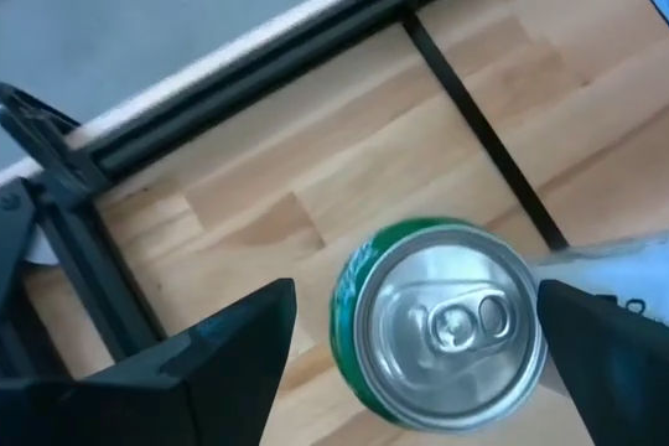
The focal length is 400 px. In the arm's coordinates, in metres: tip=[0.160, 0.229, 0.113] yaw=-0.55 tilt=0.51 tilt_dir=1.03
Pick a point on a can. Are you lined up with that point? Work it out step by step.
Can: at (461, 359)
Spot straight below the gripper: (417, 297)
Error right in the picture ≈ 0.012 m
Error up in the picture ≈ -0.016 m
Picture right, in the arm's axes = (cos(yaw), sin(yaw)) = (cos(-0.55), sin(-0.55)) = (0.853, -0.523)
Picture up, in the arm's axes = (-sin(yaw), cos(yaw)) = (0.523, 0.853)
Move = error right * picture right + error up * picture up = 0.012 * (0.853, -0.523) + (-0.016) * (0.523, 0.853) = (0.002, -0.020) m
New position = tip + move = (0.160, 0.229) + (0.002, -0.020) = (0.162, 0.209) m
Length of the move = sqrt(0.002^2 + (-0.020)^2) = 0.02010 m
Lined up (within 0.02 m)? 0.02010 >= 0.02, so no
